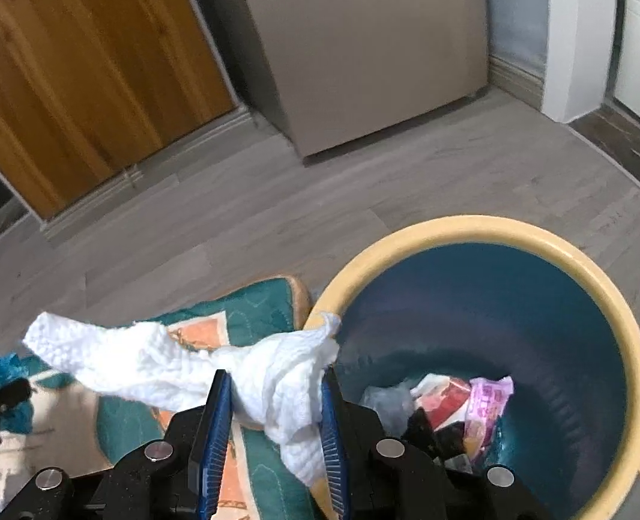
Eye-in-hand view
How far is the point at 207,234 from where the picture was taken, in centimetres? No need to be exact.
roughly 72cm
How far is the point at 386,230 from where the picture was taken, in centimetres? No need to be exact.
roughly 64cm
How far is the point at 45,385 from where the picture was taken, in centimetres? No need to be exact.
roughly 29cm
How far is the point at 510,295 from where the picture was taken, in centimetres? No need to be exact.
roughly 30cm
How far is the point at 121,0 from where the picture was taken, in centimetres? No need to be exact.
roughly 54cm
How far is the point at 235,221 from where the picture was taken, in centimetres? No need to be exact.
roughly 72cm
